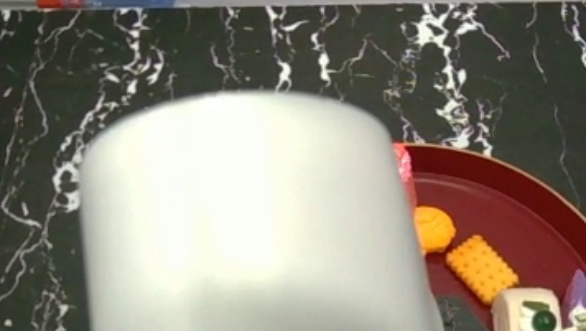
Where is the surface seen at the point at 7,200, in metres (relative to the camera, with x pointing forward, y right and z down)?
(0.564, -0.209, 0.027)

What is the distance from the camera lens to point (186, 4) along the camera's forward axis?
2.178 feet

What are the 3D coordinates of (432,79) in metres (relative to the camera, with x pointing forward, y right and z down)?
(0.592, 0.117, -0.071)

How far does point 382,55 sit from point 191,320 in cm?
54.5

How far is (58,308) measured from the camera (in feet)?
1.680

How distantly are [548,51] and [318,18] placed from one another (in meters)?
0.202

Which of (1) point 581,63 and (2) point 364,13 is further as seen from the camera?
(2) point 364,13

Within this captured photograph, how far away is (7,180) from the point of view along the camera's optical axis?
573mm

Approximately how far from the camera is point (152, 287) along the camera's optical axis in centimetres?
8.8

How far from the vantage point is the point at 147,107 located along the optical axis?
60.1cm

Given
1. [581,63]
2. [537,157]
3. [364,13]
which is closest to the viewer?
[537,157]

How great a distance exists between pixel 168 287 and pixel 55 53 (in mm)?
589

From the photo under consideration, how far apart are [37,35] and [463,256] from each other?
40.9cm

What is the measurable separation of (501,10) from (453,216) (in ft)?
0.715

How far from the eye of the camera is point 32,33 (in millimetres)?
652

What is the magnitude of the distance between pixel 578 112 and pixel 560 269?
5.76 inches

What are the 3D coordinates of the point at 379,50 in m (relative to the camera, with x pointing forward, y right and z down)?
(0.614, 0.075, -0.097)

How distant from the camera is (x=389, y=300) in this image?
0.308 ft

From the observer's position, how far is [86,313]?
0.508m

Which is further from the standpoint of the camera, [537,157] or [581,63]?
[581,63]

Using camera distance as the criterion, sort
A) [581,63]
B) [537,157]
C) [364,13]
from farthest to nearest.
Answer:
[364,13], [581,63], [537,157]

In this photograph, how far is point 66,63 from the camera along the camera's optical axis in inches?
24.85
